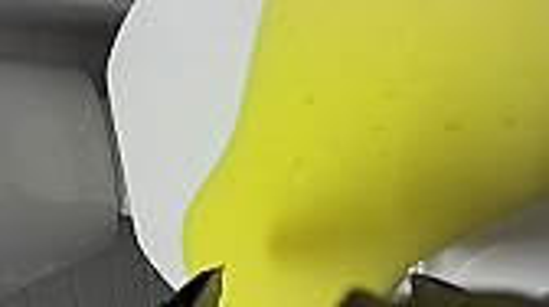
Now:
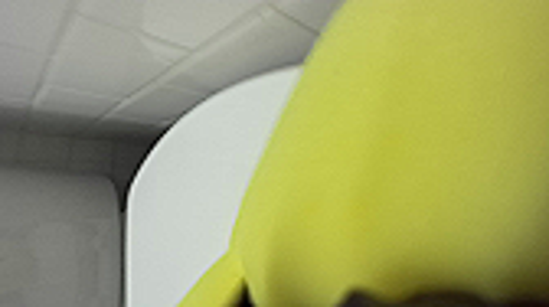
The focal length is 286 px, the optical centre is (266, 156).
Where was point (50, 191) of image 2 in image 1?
[28, 79]
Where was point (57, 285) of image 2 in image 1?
[56, 163]
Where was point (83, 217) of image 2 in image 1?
[66, 105]
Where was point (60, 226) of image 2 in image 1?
[46, 113]
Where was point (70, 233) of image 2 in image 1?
[57, 119]
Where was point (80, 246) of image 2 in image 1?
[69, 130]
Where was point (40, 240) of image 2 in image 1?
[31, 124]
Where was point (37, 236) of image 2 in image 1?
[27, 121]
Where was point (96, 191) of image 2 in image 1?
[74, 81]
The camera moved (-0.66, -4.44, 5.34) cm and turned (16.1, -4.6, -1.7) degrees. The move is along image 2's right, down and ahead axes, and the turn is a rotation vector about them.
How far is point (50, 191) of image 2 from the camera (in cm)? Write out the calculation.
In image 1: (28, 79)
Lens distortion: small
With the camera's turn undone = (28, 79) rotated by (-16.1, 4.6, 1.7) degrees = (73, 157)
Shift in y = 157 - 191 = -34 px
Pixels from centre = 157 - 156 = 1 px
Depth = (focal length · move down - pixels from centre · move ahead) / shift = (286 · (-4.44) - 1 · 5.34) / (-34) = (-1269.84 - 5.34) / (-34) = -1275.18 / (-34) = 37.5 cm
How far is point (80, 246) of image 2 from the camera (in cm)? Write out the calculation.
In image 1: (69, 130)
Lens distortion: small
With the camera's turn undone = (69, 130) rotated by (-16.1, 4.6, 1.7) degrees = (99, 205)
Shift in y = 205 - 246 = -41 px
Pixels from centre = 205 - 156 = 49 px
Depth = (focal length · move down - pixels from centre · move ahead) / shift = (286 · (-4.44) - 49 · 5.34) / (-41) = (-1269.84 - 261.66) / (-41) = -1531.5 / (-41) = 37.4 cm
